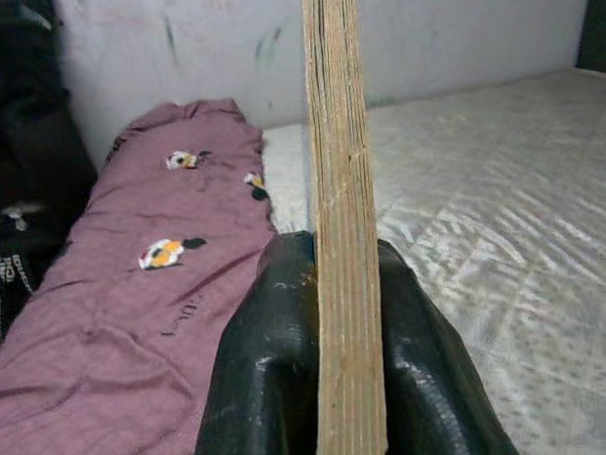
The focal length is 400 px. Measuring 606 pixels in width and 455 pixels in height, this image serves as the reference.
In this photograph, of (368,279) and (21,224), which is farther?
(21,224)

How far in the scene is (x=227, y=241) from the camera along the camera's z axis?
0.798 m

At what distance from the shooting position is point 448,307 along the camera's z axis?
1.910 feet

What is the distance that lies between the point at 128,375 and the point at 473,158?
88.2 centimetres

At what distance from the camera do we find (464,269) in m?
0.646

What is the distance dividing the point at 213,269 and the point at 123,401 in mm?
264

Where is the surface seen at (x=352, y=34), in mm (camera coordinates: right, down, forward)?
(10, -38, 78)

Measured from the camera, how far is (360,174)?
0.069 meters

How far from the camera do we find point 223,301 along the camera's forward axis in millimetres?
638

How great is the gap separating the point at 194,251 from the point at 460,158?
682mm

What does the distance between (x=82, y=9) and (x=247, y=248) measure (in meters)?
1.026

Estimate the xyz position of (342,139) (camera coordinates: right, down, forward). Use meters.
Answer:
(0.007, -0.016, 0.071)

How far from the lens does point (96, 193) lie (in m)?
1.097

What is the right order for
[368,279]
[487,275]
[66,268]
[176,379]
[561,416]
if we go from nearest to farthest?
[368,279]
[561,416]
[176,379]
[487,275]
[66,268]

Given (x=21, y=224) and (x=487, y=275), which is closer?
(x=487, y=275)

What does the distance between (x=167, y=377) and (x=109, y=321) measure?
0.582ft

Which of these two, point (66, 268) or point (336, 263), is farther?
point (66, 268)

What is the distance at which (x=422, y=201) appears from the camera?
33.36 inches

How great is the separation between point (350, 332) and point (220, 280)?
0.646m

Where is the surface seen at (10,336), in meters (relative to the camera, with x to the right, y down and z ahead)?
(-0.506, 0.188, 0.687)

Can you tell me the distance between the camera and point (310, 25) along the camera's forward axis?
0.257ft

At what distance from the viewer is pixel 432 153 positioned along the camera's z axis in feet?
3.460

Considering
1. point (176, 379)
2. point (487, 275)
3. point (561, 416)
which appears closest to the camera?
point (561, 416)
